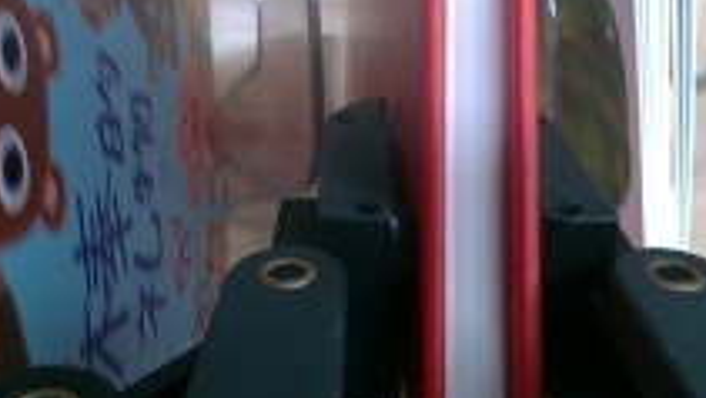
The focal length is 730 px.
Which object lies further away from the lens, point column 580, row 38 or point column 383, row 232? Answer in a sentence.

Of point column 580, row 38 and point column 383, row 232, the camera is farther from point column 580, row 38.

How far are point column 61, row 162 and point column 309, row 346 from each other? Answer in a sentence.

Taking depth into account, point column 61, row 162 and point column 309, row 346 are 8.8 cm apart.

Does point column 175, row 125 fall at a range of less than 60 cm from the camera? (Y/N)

Y

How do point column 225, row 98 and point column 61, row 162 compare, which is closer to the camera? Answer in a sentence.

In this photo, of point column 225, row 98 and point column 61, row 162, the one closer to the camera is point column 61, row 162.

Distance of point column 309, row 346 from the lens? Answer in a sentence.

From the viewpoint of this photo, point column 309, row 346 is 6.6 cm away.

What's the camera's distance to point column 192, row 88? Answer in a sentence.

From the viewpoint of this photo, point column 192, row 88 is 26.0 cm away.

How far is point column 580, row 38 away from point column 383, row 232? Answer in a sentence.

Between point column 580, row 38 and point column 383, row 232, the distance is 19.6 cm.

